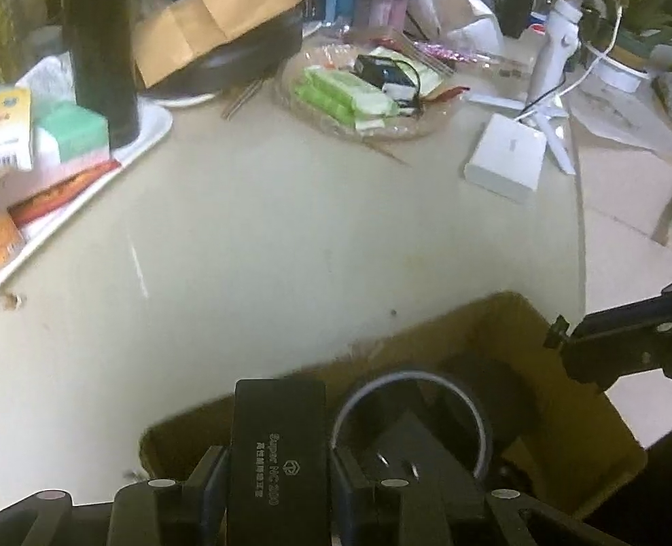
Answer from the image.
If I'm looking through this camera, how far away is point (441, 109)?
604 mm

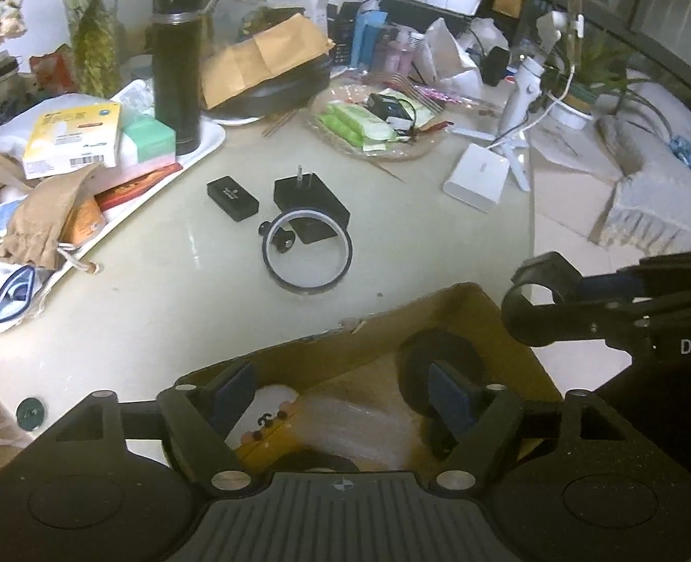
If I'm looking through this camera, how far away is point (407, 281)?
391 mm

